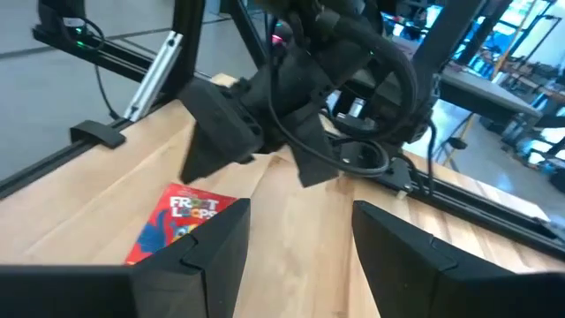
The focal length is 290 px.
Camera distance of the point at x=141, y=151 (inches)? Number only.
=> 14.4
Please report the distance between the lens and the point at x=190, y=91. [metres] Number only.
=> 0.172
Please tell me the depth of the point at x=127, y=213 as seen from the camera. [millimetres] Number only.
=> 286
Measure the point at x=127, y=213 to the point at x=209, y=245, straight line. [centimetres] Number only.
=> 25.9
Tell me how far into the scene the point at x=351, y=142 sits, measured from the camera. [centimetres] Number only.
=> 50.8
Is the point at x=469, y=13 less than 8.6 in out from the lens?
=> Nope.
